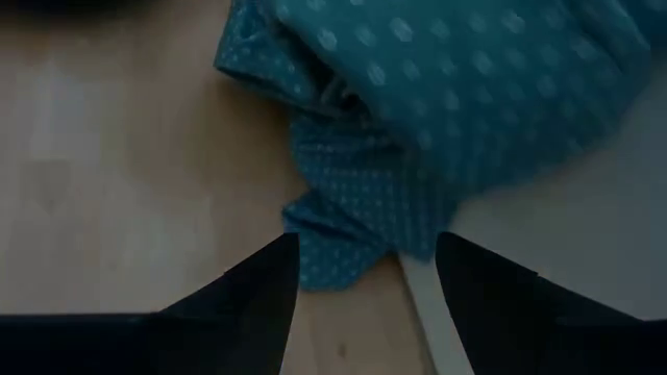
deeper object, the spot at (231, 84) vs the spot at (247, 70)	spot at (231, 84)
deeper object, the spot at (452, 110) vs the spot at (502, 324)	spot at (452, 110)
deeper object, the spot at (24, 128) vs the spot at (477, 39)	spot at (24, 128)
camera range to the spot at (8, 88) (cm)	18.3
spatial distance the spot at (477, 39) to the spot at (8, 88) (cm)	24.5
3D dist the spot at (231, 84) to the spot at (502, 324) (cm)	22.7
